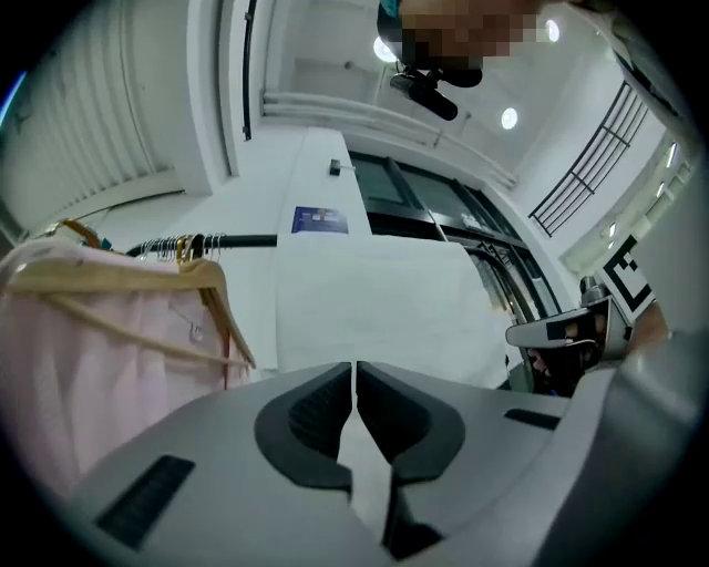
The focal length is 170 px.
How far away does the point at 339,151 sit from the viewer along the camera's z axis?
5.222ft

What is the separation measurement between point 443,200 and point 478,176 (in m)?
1.805

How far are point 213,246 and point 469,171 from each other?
4.750 metres

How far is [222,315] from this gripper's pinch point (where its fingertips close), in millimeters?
283

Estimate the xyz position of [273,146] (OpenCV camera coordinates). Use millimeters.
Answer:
(-850, -1435, 1408)

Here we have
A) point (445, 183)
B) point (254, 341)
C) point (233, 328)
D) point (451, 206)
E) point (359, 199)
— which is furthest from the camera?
point (445, 183)

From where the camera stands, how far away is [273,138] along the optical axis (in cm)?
154.8

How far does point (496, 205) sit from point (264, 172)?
4.514m

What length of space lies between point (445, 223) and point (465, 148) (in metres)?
2.795

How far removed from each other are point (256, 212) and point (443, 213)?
2577mm

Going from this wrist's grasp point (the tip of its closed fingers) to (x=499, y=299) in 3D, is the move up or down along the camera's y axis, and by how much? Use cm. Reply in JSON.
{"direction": "down", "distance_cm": 15.0}

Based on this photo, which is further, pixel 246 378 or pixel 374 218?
pixel 374 218

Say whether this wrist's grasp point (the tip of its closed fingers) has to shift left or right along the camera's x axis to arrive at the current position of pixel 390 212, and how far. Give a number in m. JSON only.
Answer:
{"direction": "right", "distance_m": 0.358}

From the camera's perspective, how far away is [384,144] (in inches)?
96.80

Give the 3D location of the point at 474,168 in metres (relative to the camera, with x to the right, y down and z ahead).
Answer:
(2.931, -2.704, 3.067)

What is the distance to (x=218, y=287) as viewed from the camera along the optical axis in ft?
0.784

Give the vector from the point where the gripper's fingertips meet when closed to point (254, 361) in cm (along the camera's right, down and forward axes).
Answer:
(-25.2, 14.7, 24.8)

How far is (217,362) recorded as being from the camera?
22.7 centimetres

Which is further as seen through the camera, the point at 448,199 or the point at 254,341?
the point at 448,199

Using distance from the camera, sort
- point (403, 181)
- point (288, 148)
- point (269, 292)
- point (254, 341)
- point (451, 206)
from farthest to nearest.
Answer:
point (451, 206) → point (403, 181) → point (288, 148) → point (269, 292) → point (254, 341)

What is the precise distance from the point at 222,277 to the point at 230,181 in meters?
1.234

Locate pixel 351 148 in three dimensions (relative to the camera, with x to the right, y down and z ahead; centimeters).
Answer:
(-1.9, -230.8, 248.7)

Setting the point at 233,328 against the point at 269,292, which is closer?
the point at 233,328

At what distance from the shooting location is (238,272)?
63.5 centimetres

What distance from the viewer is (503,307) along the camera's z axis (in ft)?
4.728

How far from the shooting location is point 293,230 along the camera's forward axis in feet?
2.661

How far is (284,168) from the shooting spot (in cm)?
115.9
